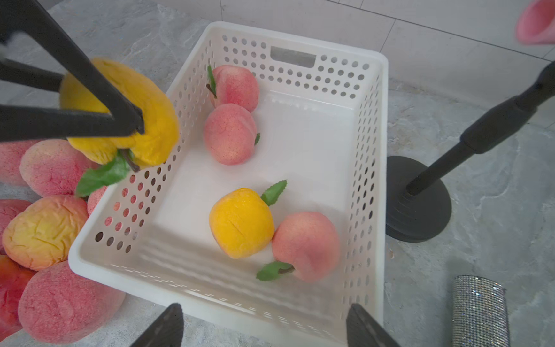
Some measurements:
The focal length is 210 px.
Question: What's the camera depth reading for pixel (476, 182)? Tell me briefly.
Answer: Estimated at 32.8 centimetres.

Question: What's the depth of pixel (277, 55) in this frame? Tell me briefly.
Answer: It's 34.3 centimetres away.

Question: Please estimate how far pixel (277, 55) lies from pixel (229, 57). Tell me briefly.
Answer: approx 7.4 centimetres

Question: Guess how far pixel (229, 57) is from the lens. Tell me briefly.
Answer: The camera is 33.6 centimetres from pixel (229, 57).

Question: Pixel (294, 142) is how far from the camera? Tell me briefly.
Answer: The camera is 33.5 centimetres from pixel (294, 142).

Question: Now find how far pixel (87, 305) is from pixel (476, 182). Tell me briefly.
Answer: Roughly 48.4 centimetres.

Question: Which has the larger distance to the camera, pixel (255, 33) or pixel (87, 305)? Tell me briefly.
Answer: The farther one is pixel (255, 33).

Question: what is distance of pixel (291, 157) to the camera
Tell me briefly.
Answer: Estimated at 32.2 centimetres.

